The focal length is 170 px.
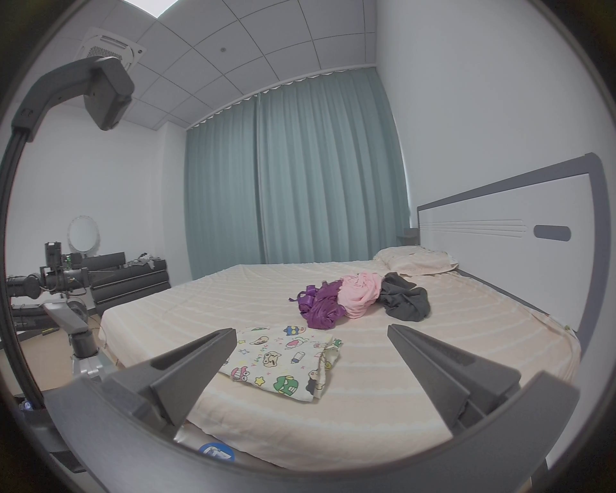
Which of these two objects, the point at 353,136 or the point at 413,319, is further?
the point at 353,136

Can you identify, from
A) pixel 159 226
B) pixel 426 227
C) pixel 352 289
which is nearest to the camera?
pixel 352 289

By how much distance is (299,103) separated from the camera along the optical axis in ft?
5.817

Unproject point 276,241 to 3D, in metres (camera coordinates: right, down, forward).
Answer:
(-0.387, -0.064, 2.020)

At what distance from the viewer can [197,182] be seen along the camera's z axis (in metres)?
2.287

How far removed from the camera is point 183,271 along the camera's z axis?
93.38 inches

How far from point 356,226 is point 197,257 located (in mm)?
2444

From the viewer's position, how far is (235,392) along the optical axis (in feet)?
0.872

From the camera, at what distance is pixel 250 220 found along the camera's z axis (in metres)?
2.076

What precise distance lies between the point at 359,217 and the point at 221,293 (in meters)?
1.484

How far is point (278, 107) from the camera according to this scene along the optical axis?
184.6 cm

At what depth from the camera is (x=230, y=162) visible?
6.865ft

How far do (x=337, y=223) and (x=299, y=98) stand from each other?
178.9 cm

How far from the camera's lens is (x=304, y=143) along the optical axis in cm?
180.4

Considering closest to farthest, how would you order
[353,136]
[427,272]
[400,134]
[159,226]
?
[427,272] → [400,134] → [353,136] → [159,226]

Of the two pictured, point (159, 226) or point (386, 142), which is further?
point (159, 226)

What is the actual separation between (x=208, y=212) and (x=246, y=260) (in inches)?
38.75

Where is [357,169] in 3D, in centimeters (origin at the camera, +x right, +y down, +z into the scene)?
(55.2, -84.9, 168.7)

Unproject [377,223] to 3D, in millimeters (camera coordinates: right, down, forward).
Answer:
(771, -258, 1739)

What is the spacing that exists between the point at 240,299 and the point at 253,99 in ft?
9.093

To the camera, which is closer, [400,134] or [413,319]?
[413,319]

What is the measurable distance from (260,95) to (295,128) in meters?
0.923

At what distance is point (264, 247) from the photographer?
2.095 metres
